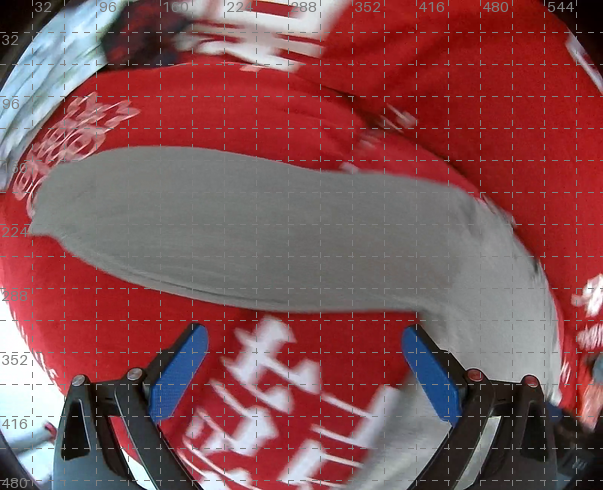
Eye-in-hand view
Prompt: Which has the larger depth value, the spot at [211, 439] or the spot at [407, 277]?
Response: The spot at [407, 277] is farther.

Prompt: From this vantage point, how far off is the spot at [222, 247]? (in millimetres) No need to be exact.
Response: Somewhere near 149 millimetres.

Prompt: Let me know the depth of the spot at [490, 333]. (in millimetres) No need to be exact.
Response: The camera is 159 millimetres from the spot at [490, 333].

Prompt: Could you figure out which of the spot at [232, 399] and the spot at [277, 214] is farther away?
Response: The spot at [277, 214], I'd say.

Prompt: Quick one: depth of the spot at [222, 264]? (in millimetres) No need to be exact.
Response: Roughly 146 millimetres from the viewpoint.

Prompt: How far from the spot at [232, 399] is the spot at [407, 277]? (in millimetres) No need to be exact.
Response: Straight line: 150 millimetres.

